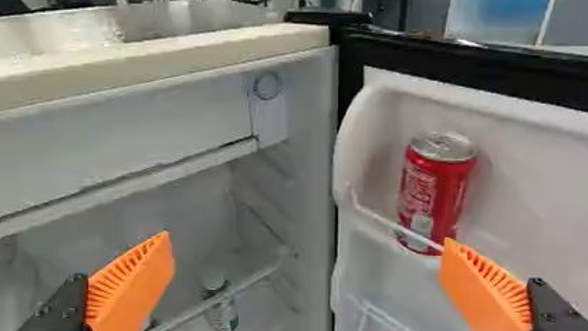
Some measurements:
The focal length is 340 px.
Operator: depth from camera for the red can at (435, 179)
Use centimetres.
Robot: 27.0
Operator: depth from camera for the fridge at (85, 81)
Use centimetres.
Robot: 24.6
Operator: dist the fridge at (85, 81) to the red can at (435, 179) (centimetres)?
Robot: 27.3
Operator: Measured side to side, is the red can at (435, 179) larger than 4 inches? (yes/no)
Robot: no
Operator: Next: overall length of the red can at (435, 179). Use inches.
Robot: 3.5
